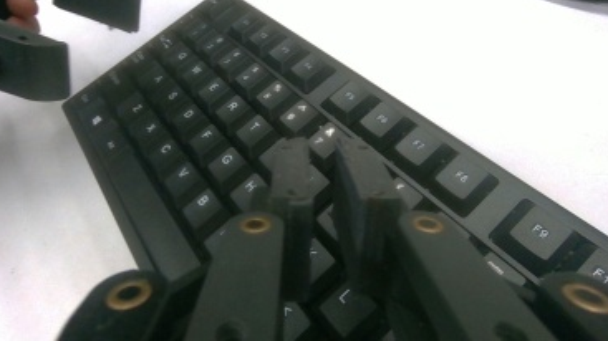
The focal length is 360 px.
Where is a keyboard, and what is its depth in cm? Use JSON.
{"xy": [227, 86], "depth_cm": 18.3}
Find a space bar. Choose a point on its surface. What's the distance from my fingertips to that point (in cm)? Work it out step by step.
Where the fingertips would meet: at (317, 163), depth ~ 11.2 cm
Space bar: at (171, 254), depth ~ 14.3 cm
Ahead = object depth - fingertip depth = 14.3 - 11.2 = 3.1 cm
Right of the fingertips ~ -5.6 cm
Down from the fingertips ~ 3.8 cm
Straight-line distance = sqrt(ahead**2 + right**2 + down**2) = sqrt(3.1**2 + (-5.6)**2 + 3.8**2) = 7.4 cm
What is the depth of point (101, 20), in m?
0.181
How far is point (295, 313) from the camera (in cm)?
11.7
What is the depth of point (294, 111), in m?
0.163
